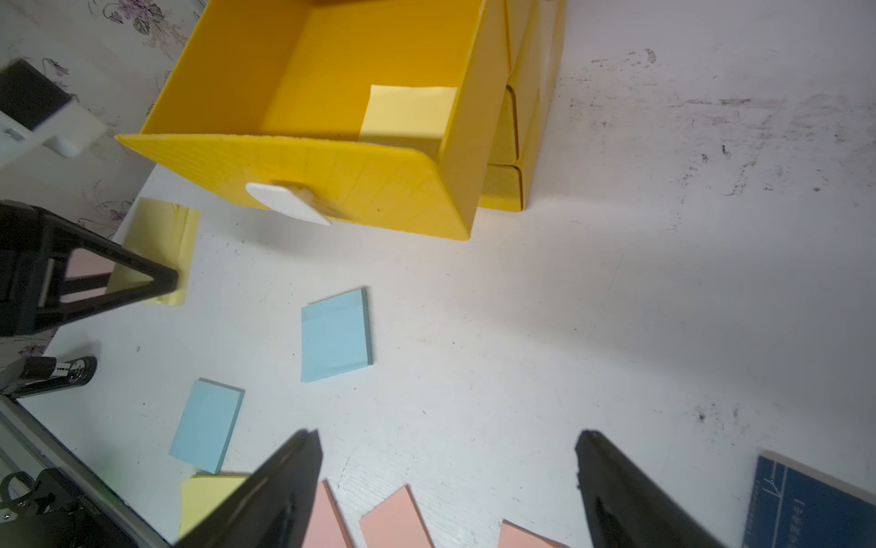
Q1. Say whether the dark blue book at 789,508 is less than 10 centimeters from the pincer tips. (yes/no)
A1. No.

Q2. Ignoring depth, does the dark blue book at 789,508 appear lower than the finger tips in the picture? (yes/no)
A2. Yes.

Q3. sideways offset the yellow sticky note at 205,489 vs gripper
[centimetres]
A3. Maybe 24.4 centimeters left.

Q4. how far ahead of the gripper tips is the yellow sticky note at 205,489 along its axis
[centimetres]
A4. Roughly 12.5 centimeters ahead of the tips.

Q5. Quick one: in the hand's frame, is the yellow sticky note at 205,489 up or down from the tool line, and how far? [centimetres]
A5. Go 24.0 centimeters down.

